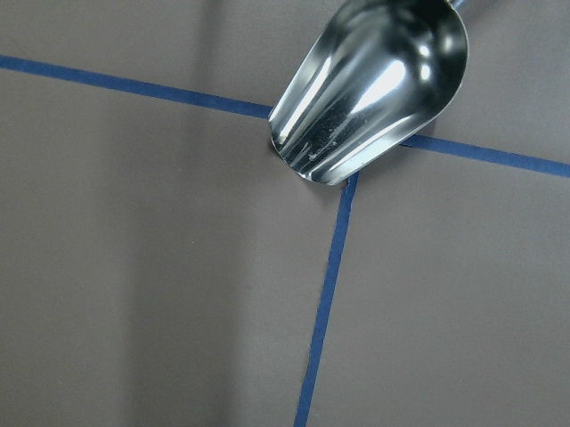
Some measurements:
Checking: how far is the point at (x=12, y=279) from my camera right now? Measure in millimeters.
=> About 336 millimeters.
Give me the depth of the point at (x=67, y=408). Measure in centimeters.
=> About 34.5 centimeters.
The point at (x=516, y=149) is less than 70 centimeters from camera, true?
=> Yes.
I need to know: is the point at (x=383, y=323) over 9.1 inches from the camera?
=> Yes.
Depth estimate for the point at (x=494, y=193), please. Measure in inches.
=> About 12.7 inches.
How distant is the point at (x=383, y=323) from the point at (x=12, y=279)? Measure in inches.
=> About 12.0 inches.
